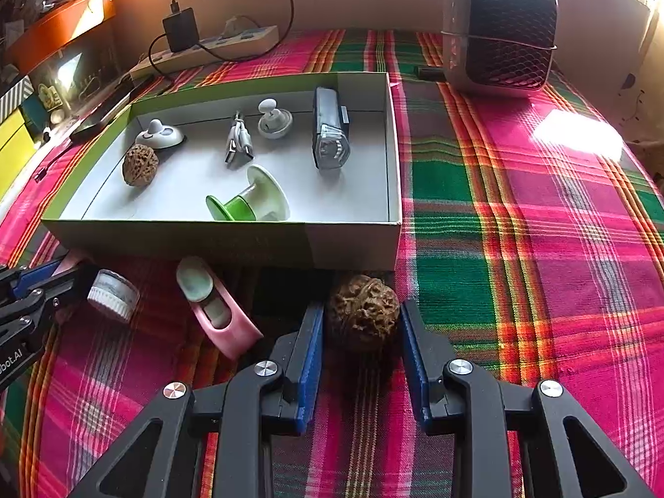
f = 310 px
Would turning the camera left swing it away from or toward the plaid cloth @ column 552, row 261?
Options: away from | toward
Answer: away from
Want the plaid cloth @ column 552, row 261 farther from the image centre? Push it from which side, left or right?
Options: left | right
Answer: left
